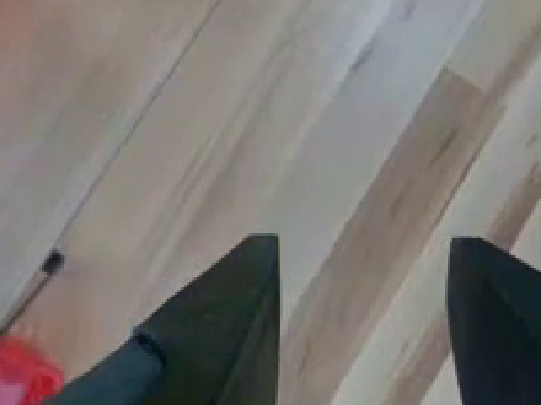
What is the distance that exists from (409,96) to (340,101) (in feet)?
0.129

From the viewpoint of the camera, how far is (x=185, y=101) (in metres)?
0.420

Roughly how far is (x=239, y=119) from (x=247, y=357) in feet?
1.161

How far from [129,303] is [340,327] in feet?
0.371

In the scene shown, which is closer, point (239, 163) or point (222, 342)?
point (222, 342)

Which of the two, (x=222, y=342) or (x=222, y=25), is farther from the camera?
(x=222, y=25)

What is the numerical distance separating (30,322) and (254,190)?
13.2 cm

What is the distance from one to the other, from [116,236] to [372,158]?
143 millimetres

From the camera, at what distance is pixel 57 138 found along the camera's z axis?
268mm

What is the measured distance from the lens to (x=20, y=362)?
0.407 m

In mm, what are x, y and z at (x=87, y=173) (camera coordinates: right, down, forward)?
(-61, -10, 270)

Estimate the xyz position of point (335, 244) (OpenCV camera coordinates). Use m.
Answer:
(0.036, 0.022, 0.435)

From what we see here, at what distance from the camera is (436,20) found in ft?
1.436

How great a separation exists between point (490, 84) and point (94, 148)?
258mm

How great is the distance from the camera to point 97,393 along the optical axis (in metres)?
0.065

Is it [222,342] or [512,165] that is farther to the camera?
[512,165]

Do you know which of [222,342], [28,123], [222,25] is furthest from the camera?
[222,25]

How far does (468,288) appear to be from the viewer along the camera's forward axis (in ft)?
0.314

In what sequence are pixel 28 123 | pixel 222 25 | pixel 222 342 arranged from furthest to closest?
1. pixel 222 25
2. pixel 28 123
3. pixel 222 342

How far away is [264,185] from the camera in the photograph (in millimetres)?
428

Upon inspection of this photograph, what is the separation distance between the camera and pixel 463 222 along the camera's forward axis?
44.5 cm

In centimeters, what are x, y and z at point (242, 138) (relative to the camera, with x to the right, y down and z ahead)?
(-1.5, -3.5, 42.5)

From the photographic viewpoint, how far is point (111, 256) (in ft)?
1.371
